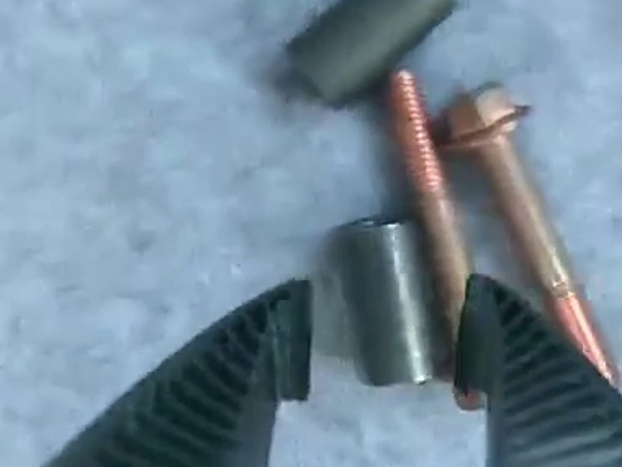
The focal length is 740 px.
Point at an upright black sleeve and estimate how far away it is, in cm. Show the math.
Location: (392, 302)
Opposite edges: (373, 218), (408, 383)
Span in pixels = sqrt((408 - 373)**2 + (383 - 218)**2) = 169 px
Physical span ~ 3.6 cm
Distance = focal length * physical span / span in pixels = 740 * 3.6 / 169 = 15.8 cm
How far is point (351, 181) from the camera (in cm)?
16.8
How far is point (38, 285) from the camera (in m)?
0.166
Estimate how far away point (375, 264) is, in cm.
15.8
